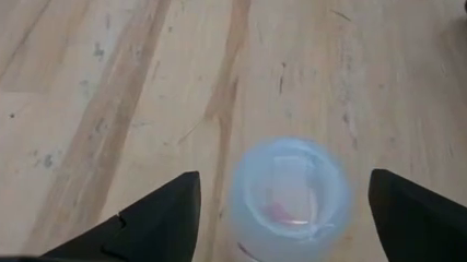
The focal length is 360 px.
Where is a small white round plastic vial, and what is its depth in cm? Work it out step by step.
Pixel: (290, 191)
Edge pixels: (231, 212), (349, 212)
Size in the image = 349 - 231 = 118 px
Actual size: about 3.1 cm
Distance = focal length * actual size / size in the image = 360 * 3.1 / 118 = 9.5 cm
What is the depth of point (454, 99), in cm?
18.6
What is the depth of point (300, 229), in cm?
8.9
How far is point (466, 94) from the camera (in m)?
0.188
